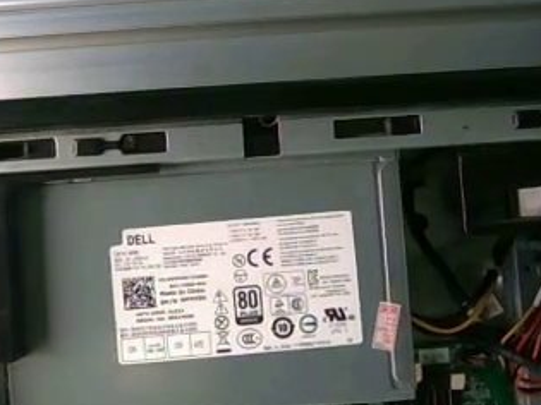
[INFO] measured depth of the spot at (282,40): 38.3 cm
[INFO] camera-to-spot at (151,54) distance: 37.5 cm
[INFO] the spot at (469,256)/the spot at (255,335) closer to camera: The spot at (255,335)
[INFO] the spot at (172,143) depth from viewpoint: 20.5 cm
